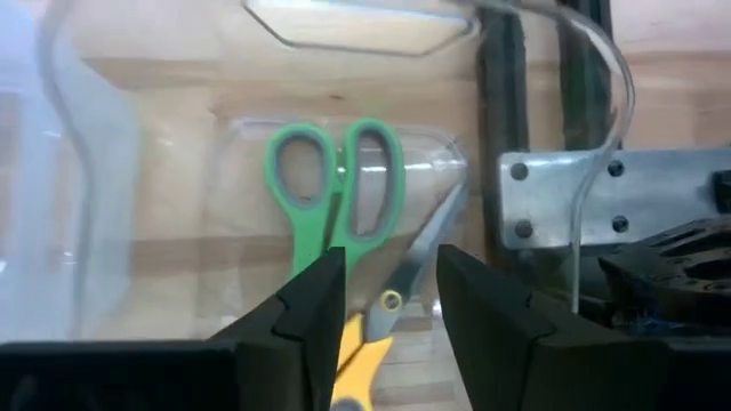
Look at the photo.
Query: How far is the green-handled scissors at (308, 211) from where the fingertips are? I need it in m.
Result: roughly 0.107 meters
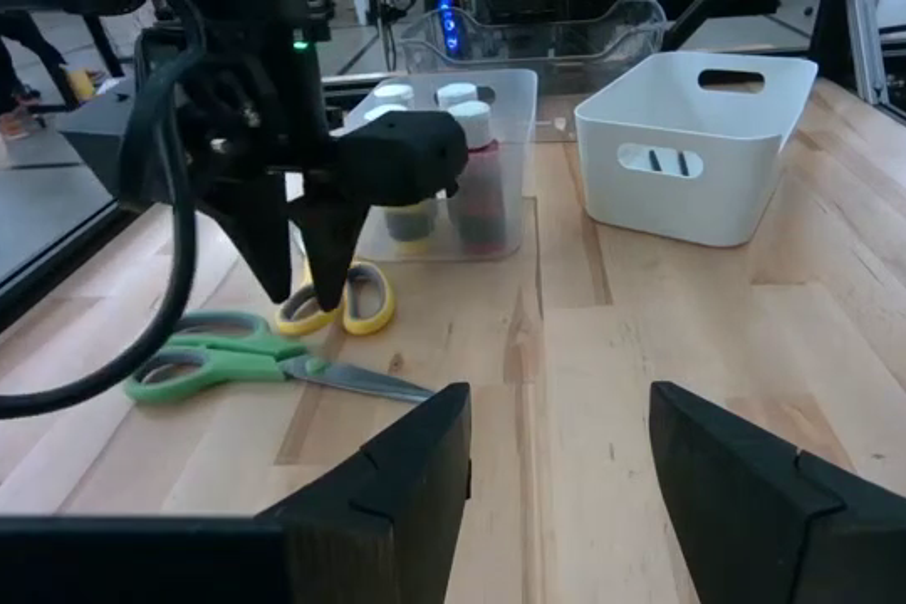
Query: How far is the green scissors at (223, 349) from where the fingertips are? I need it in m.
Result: roughly 0.271 meters
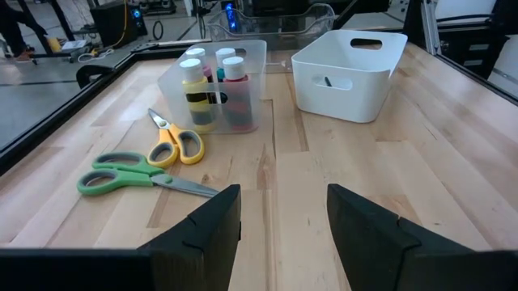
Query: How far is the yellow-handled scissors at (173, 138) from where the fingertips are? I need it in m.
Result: roughly 0.302 meters
